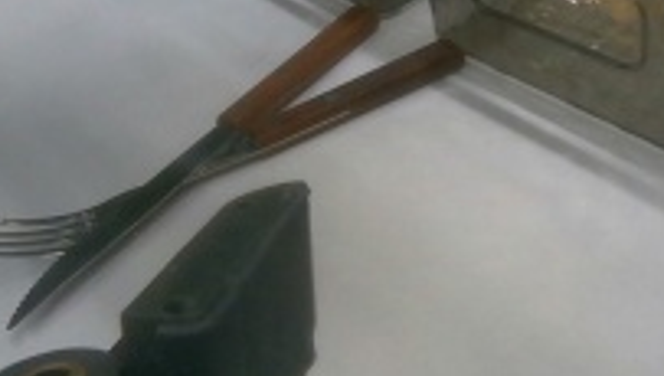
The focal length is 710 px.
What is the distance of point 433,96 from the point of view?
0.303 meters

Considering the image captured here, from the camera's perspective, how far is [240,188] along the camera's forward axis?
290 millimetres

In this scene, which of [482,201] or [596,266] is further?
[482,201]

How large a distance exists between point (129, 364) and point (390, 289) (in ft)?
0.547

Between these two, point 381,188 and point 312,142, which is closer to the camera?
point 381,188

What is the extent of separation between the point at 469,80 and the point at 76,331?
0.587 ft

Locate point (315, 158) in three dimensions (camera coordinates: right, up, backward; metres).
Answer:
(-0.005, 0.012, -0.292)

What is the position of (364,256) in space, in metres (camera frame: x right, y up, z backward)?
(0.012, -0.024, -0.248)

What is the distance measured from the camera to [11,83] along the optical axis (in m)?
0.388

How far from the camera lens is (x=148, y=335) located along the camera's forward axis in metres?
0.073

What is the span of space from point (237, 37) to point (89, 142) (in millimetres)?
89

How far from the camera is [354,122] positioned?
0.303 meters

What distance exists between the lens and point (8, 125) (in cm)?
35.9

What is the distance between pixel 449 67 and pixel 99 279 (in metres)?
0.162

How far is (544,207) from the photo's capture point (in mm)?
243

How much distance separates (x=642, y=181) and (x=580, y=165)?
0.078 feet

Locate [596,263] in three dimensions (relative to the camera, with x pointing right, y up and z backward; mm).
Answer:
(86, -25, -221)

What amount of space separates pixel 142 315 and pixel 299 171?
214 mm

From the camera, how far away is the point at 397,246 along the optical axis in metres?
0.248

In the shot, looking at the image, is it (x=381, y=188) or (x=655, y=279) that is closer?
(x=655, y=279)

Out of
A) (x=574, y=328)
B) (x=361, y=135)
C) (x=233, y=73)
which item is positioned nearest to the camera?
(x=574, y=328)

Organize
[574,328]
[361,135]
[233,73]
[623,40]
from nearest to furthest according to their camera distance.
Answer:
[574,328] → [623,40] → [361,135] → [233,73]

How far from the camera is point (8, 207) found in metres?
0.315
